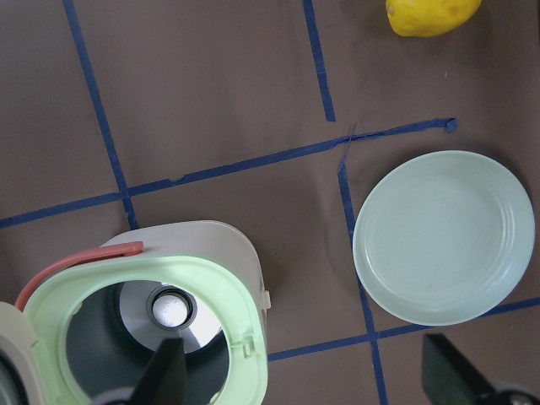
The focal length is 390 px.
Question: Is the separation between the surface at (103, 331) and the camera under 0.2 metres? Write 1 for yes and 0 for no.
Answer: 0

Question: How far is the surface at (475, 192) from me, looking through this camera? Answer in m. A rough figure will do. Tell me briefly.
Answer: Looks like 0.43 metres.

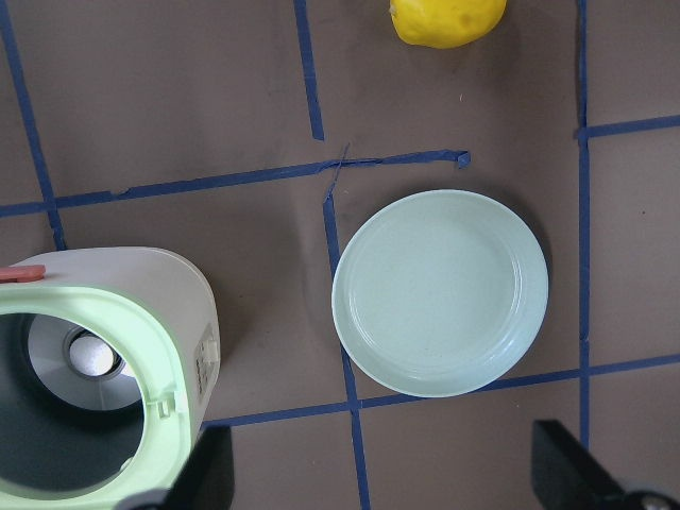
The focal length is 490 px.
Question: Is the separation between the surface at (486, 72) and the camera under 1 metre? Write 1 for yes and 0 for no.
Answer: 1

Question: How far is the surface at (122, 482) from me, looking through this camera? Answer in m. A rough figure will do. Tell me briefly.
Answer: Looks like 0.30 metres.

